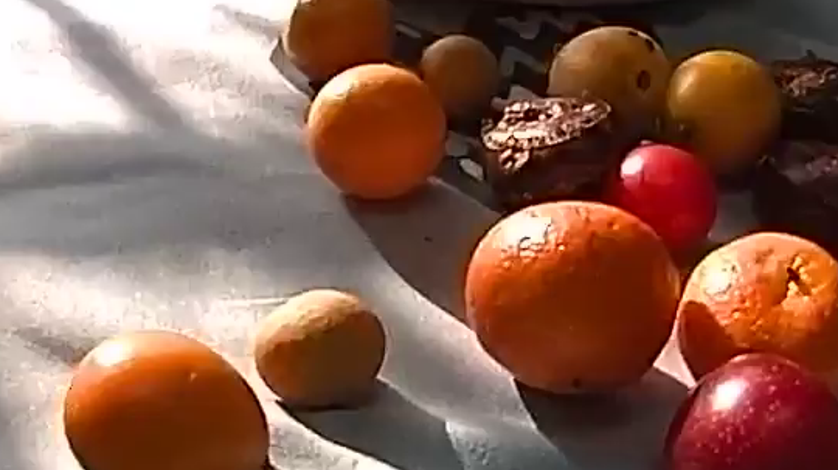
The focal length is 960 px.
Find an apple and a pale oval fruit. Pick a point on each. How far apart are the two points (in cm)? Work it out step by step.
Apple: at (761, 453), depth ≈ 16.1 cm
Pale oval fruit: at (320, 348), depth ≈ 20.1 cm
Gap in the image plane ≈ 8.3 cm
Depth gap = 20.1 - 16.1 = 4.0 cm
Distance = √(gap in the image plane² + depth gap²) = √(8.3² + 4.0²) = 9.2 cm
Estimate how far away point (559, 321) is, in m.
0.189
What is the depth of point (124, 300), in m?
0.238
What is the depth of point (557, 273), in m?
0.187
